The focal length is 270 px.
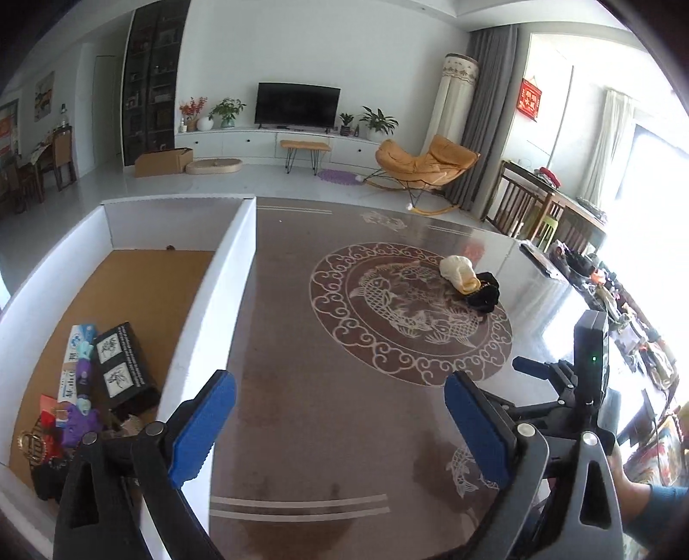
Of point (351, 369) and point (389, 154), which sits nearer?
point (351, 369)

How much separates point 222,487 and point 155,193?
240.9 centimetres

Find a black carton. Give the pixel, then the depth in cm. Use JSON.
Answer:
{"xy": [123, 366], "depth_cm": 19.3}

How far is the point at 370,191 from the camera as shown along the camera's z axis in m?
2.268

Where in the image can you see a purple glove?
[80,416]

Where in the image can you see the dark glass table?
(327,465)

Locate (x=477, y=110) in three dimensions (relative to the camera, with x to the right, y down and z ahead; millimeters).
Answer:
(1465, -1953, 1957)

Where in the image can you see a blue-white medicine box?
[76, 358]

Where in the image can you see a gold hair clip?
(30, 444)

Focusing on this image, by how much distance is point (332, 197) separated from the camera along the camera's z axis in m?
2.003

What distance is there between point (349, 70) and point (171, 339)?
303.8 centimetres

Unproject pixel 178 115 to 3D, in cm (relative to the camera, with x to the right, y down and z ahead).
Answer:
(-172.9, -198.2, 198.0)

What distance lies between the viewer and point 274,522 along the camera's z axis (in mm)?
159

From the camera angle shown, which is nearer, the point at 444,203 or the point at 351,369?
the point at 351,369

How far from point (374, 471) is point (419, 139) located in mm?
3251

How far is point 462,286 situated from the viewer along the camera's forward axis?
41.5cm

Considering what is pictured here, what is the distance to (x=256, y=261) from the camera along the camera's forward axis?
0.412 metres

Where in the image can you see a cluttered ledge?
(625, 328)

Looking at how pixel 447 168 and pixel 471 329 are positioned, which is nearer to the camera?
pixel 471 329

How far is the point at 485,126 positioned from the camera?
76.16 inches

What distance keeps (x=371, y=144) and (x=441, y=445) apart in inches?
113.83

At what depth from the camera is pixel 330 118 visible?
2.372 metres

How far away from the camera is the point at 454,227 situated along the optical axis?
69.7 centimetres
